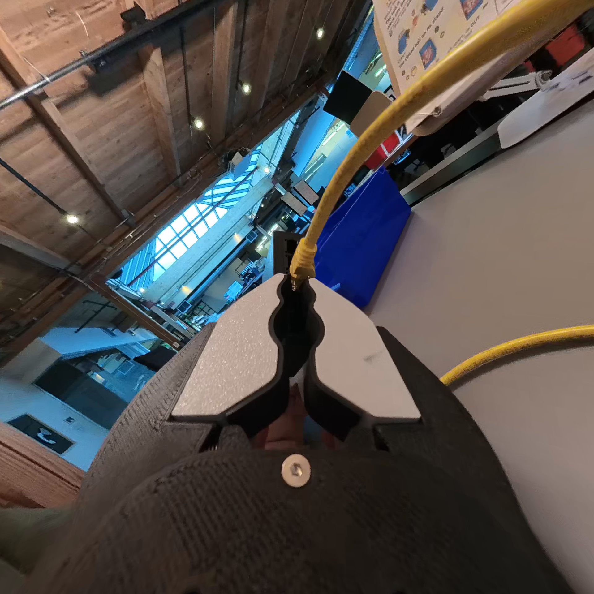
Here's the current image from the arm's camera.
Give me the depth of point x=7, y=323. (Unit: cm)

~398.3 centimetres

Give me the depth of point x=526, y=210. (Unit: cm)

~22.6 centimetres

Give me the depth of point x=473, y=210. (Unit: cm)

~30.0 centimetres

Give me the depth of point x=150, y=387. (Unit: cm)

~7.1 centimetres

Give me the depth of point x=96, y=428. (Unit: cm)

~434.0 centimetres

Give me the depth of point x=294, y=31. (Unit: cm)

~467.2 centimetres

